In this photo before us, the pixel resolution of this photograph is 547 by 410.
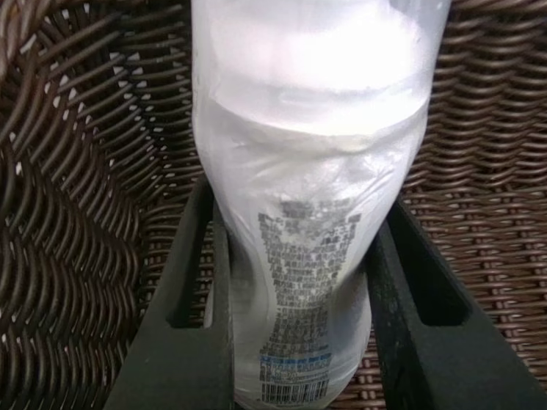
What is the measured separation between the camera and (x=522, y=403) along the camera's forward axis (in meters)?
0.084

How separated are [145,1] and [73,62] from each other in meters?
0.030

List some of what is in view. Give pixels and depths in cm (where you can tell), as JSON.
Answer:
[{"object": "dark brown basket", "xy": [29, 174], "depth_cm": 13.7}, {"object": "clear whitish bottle", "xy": [311, 152]}]

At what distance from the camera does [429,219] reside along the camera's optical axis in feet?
0.747

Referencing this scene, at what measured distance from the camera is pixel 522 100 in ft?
0.622

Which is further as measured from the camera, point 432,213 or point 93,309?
point 432,213

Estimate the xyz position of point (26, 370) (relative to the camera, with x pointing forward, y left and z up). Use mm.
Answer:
(127, 68, -45)

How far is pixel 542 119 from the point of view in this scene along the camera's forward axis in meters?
0.201

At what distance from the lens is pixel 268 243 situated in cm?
11.7

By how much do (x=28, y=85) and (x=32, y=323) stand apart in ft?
0.226

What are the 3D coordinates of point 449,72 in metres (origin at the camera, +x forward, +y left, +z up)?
(0.175, -0.064, 0.048)

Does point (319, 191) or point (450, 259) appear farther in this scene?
point (450, 259)

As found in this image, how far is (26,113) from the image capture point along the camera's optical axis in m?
0.136

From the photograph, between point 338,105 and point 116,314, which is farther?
point 116,314

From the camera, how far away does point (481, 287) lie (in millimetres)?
214

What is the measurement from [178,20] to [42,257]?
86 mm

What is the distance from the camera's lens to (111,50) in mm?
154

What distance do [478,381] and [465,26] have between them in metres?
0.116
